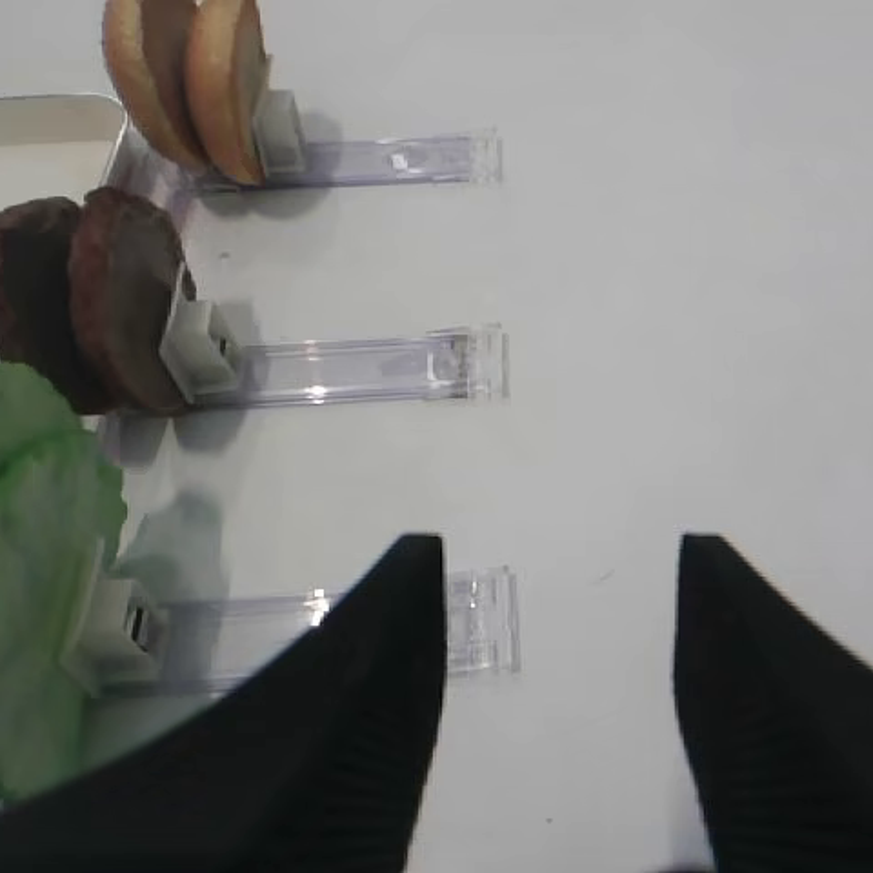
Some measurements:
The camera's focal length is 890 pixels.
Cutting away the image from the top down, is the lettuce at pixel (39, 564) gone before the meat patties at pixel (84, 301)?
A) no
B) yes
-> A)
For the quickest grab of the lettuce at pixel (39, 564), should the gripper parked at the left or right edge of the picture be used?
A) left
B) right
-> A)
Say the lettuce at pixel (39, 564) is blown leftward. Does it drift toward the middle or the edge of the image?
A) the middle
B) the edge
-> B)
